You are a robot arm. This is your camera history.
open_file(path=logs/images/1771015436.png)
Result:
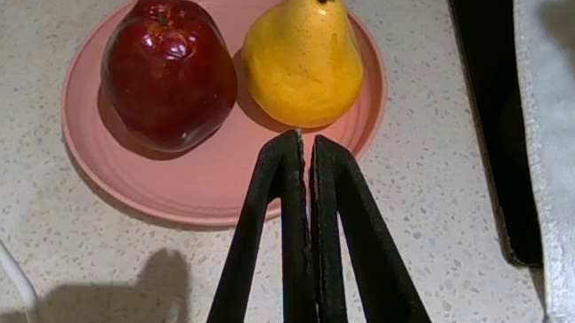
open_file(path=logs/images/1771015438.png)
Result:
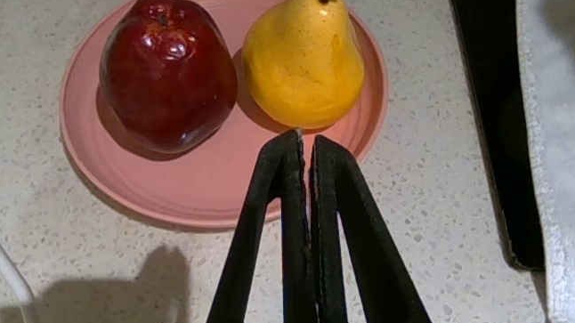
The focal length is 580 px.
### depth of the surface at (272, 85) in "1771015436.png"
31.7 cm

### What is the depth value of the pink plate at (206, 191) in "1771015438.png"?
32.2 cm

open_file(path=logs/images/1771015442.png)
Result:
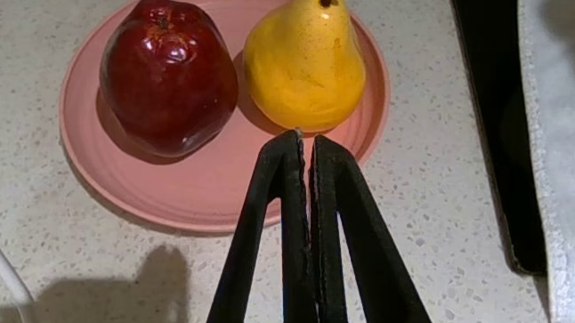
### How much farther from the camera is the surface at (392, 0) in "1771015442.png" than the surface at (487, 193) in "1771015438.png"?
8.8 cm

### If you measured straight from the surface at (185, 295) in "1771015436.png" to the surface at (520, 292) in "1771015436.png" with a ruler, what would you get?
17.3 cm

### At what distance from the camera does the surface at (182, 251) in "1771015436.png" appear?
31.0 cm

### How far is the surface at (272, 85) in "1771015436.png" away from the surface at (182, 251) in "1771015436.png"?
10.3 cm

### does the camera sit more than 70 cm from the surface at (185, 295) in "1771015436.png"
nope

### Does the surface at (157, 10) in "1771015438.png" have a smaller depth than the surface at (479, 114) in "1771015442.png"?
yep

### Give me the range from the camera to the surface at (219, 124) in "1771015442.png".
31.6 cm

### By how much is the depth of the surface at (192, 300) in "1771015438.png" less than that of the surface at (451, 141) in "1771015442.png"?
6.2 cm

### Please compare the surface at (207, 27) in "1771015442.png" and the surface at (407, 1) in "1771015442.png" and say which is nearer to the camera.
the surface at (207, 27) in "1771015442.png"

